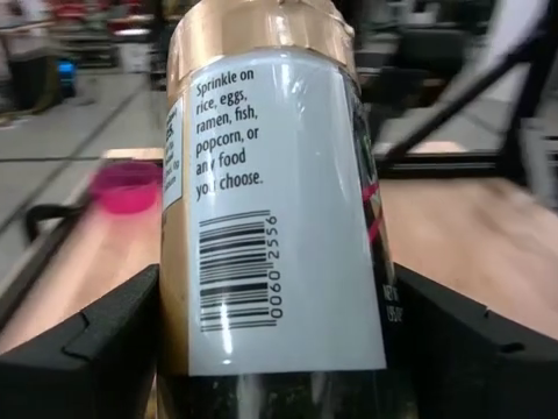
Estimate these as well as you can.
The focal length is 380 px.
What would you say the width of the white label at x=284, y=307 is? Roughly is fine. Don't use digits.
thirty-eight millimetres
If you measured the white label at x=284, y=307 with a tape, what would you get along its longest side? Roughly is fine. Don't use digits.
seventy millimetres
In terms of depth, which comes first from the camera: the gold cap or the white label at x=284, y=307?
the white label
